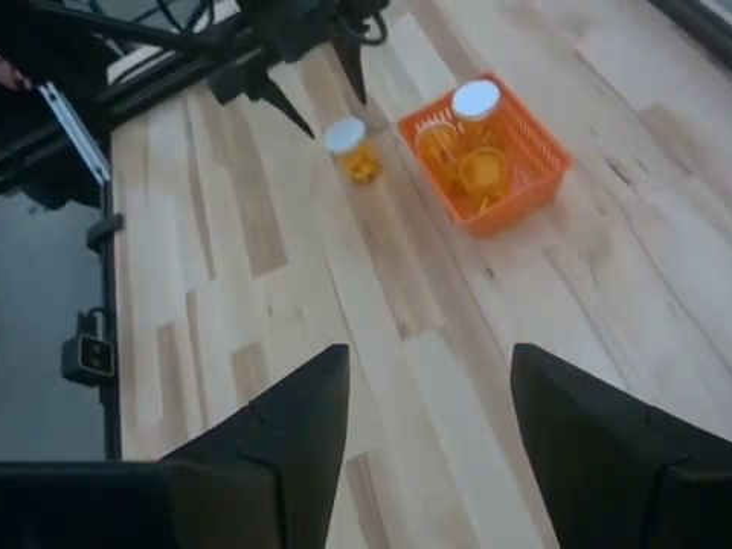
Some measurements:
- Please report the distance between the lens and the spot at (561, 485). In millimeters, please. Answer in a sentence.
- The depth of the spot at (561, 485) is 80 millimeters.
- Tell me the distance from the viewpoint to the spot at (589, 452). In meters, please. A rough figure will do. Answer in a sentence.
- Measured from the camera, the spot at (589, 452) is 0.07 meters away.
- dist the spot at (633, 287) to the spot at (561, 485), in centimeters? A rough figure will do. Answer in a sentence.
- The spot at (561, 485) lies at a distance from the spot at (633, 287) of about 38 centimeters.
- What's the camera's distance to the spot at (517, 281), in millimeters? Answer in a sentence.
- Along the camera's viewing axis, the spot at (517, 281) is 448 millimeters out.
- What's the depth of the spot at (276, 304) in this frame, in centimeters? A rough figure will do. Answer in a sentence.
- Looking through the camera, the spot at (276, 304) is about 53 centimeters away.
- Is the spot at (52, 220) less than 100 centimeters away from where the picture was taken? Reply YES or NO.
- NO.
